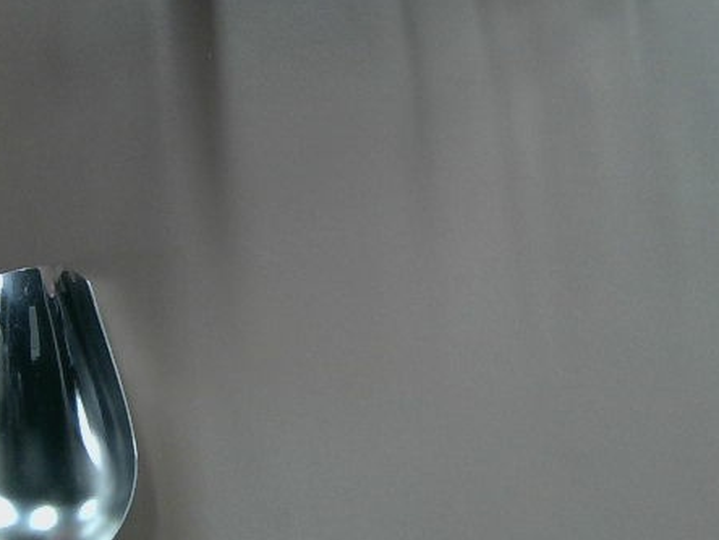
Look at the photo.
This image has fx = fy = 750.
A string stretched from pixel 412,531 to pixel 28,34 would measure 32.3 cm.
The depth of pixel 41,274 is 36.4 cm.
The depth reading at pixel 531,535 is 39.2 cm.
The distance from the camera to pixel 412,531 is 38.6 cm.
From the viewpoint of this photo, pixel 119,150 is 38.1 cm away.
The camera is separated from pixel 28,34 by 37.9 cm.
